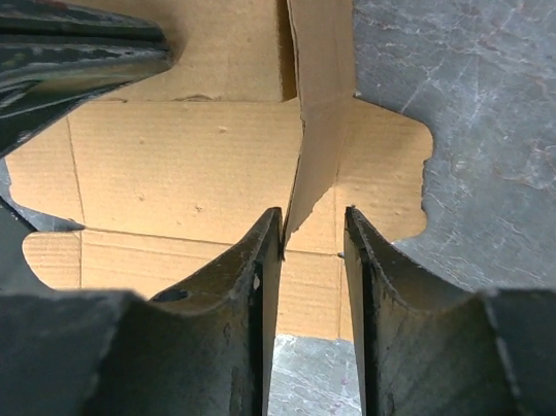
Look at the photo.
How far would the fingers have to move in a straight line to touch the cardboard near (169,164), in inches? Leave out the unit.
4.9
